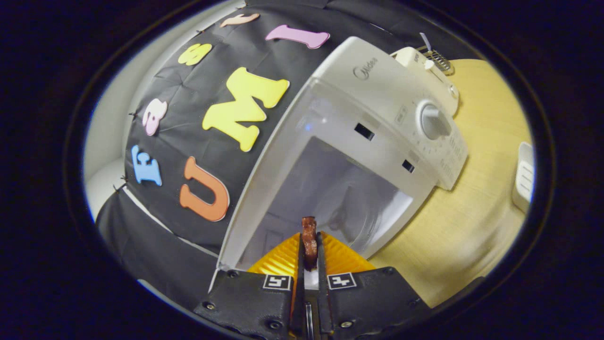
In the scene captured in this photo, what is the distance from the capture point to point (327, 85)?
3.98 inches

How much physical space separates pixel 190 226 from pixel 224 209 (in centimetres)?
34.0

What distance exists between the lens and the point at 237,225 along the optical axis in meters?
0.145

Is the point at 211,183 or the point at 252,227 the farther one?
the point at 211,183

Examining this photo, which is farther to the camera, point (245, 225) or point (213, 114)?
point (213, 114)

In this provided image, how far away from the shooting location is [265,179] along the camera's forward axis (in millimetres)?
130

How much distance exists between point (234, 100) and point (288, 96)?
233 millimetres

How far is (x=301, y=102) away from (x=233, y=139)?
1.801 feet

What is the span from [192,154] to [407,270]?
2.784 feet

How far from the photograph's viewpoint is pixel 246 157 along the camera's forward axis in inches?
22.82

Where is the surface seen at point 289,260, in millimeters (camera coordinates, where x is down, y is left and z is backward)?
(65, 9, -85)

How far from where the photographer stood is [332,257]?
0.087 metres

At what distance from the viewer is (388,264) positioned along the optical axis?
7.07 inches

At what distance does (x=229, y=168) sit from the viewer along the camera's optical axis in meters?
0.585

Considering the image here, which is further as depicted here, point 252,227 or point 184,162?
point 184,162

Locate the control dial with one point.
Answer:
(433, 122)

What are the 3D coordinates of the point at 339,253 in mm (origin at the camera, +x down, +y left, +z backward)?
(64, -25, -91)

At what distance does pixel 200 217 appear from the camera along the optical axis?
2.103ft
